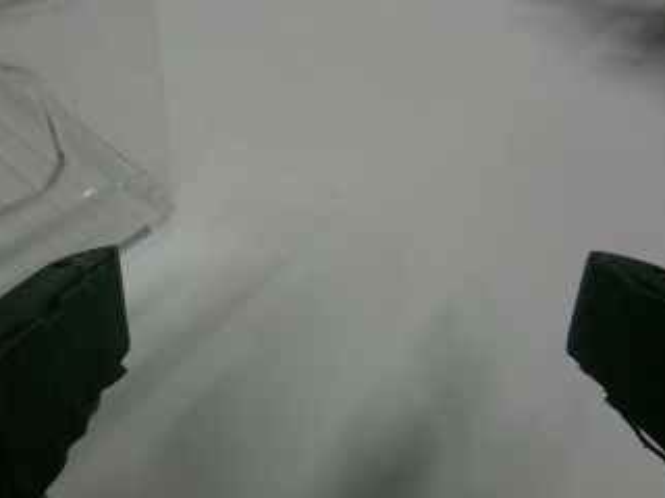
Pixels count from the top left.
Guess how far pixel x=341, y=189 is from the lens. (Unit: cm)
About 17.7 centimeters.
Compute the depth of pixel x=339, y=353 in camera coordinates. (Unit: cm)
About 13.5 centimeters.
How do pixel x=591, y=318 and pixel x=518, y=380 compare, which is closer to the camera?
Pixel x=591, y=318.
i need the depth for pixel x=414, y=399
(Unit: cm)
About 13.2 centimeters.
